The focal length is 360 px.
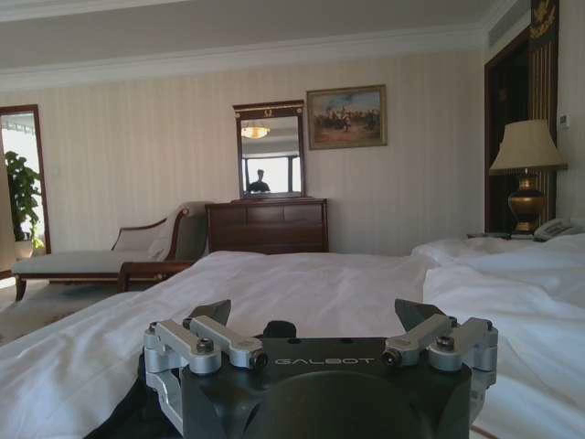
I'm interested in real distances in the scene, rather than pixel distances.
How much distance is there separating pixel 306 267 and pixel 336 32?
2.85 meters

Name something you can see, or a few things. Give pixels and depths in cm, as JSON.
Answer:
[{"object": "shirt", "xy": [278, 327], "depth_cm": 60.5}]

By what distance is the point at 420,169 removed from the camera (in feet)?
11.56

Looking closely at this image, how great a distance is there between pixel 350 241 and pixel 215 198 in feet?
4.86

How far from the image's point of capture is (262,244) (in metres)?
3.31

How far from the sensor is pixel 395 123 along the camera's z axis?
3.52 meters

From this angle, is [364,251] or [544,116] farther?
[364,251]

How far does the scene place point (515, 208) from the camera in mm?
2269

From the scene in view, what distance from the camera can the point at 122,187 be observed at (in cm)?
392.6

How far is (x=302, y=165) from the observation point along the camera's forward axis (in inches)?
143.14

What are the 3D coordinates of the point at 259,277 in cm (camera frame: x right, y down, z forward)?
(-11.9, 18.8, 126.3)

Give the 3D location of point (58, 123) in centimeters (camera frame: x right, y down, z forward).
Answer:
(-259.6, -111.2, 395.2)

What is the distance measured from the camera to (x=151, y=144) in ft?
12.63

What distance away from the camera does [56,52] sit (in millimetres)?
3550

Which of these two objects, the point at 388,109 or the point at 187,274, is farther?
the point at 388,109

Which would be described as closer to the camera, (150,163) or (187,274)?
(187,274)

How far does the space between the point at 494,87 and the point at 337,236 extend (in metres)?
1.99

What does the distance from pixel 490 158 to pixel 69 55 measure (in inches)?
166.57
